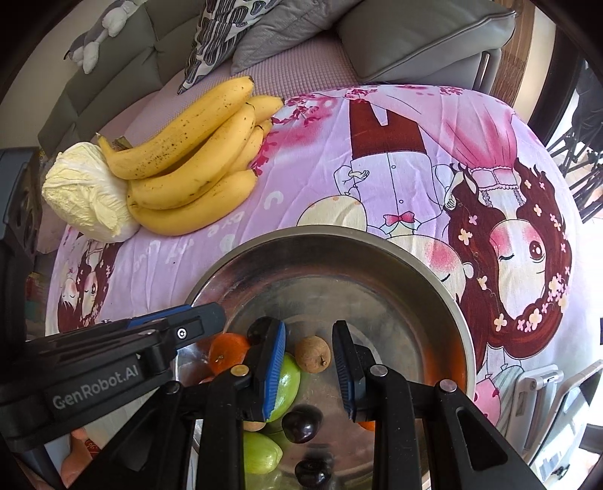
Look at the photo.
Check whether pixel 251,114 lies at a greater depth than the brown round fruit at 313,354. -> Yes.
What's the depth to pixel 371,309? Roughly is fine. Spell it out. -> Seventeen centimetres.
